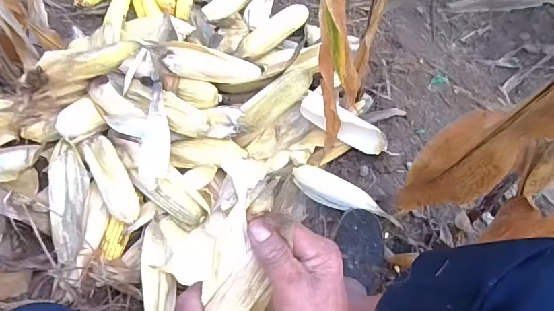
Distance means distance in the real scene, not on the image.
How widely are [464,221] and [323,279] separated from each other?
0.43 m

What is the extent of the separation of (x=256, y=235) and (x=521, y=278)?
0.25 m

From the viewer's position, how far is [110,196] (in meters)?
0.80

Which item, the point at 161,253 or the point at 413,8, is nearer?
the point at 161,253

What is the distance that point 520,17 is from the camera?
1.22 meters

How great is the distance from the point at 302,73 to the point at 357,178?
0.26 meters

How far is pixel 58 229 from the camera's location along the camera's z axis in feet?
2.62

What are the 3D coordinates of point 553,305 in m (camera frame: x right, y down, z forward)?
(0.239, 0.130, 0.349)

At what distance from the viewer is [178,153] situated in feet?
2.96

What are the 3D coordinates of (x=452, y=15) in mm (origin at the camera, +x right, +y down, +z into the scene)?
(545, -434, 1278)

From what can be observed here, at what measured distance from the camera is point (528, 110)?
420 mm

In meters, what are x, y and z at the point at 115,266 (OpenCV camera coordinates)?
(-0.285, 0.196, 0.733)

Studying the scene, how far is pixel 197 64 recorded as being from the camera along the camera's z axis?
871 millimetres

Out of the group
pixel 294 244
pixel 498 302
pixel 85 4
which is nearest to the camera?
pixel 294 244

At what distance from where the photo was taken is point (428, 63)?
44.17 inches

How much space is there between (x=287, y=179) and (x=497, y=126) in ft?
1.72

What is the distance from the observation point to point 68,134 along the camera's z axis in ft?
2.88

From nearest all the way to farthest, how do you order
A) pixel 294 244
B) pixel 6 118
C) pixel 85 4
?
pixel 294 244, pixel 6 118, pixel 85 4

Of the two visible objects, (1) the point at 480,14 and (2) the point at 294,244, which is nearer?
(2) the point at 294,244

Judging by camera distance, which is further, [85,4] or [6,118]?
[85,4]

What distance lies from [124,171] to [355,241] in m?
0.48

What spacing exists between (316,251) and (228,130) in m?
0.56

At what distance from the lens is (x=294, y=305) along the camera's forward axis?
320mm
